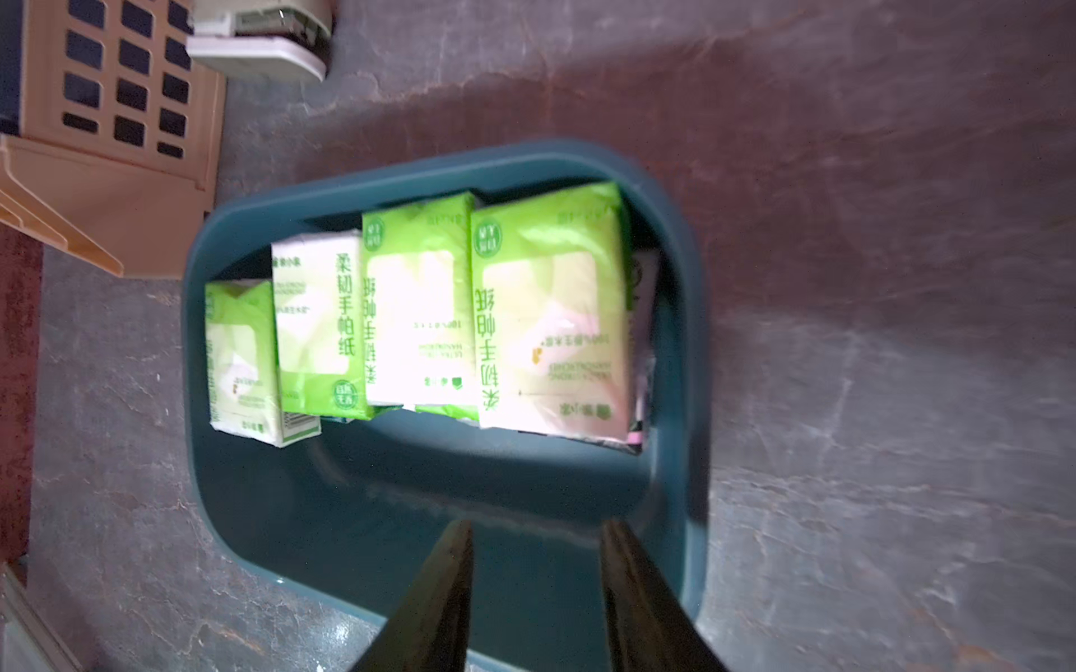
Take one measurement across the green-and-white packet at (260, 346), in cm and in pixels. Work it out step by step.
Real span ≈ 7.1 cm
Endpoints: (256, 280), (266, 442)
Span in pixels = √((266 - 256)² + (442 - 280)²) = 162 px
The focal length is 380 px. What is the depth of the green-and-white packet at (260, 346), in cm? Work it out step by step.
Depth = focal length × real span / span in pixels = 380 × 7.1 / 162 = 16.7 cm
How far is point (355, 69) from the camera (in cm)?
22.7
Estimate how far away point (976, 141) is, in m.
0.126
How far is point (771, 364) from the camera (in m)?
0.151
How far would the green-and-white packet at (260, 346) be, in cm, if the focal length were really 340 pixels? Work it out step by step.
Depth = focal length × real span / span in pixels = 340 × 7.1 / 162 = 14.9 cm
